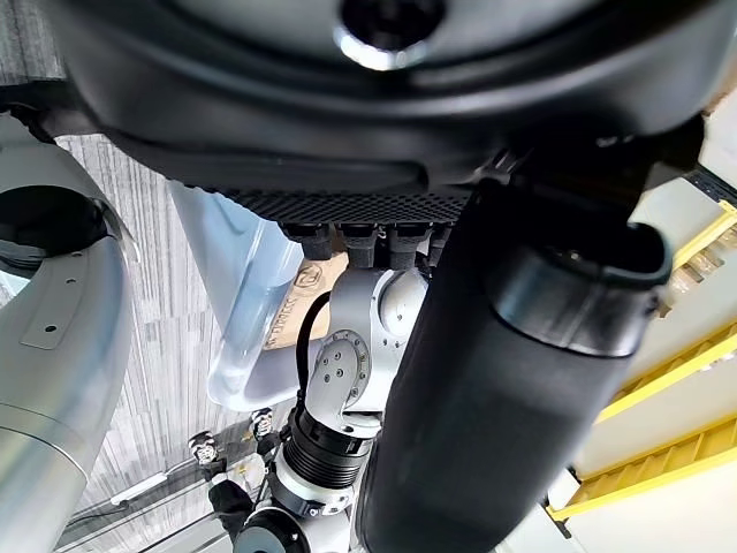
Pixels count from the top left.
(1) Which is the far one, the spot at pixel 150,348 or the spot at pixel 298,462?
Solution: The spot at pixel 150,348
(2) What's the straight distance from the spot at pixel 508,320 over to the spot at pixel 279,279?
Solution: 188 millimetres
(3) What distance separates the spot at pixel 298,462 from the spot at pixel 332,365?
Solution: 78 millimetres
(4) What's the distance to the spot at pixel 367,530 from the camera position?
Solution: 89 millimetres
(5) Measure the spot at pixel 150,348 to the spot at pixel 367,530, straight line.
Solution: 1021 millimetres
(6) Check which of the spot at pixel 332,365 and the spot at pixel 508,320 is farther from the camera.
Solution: The spot at pixel 332,365
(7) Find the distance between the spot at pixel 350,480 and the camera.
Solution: 240 millimetres
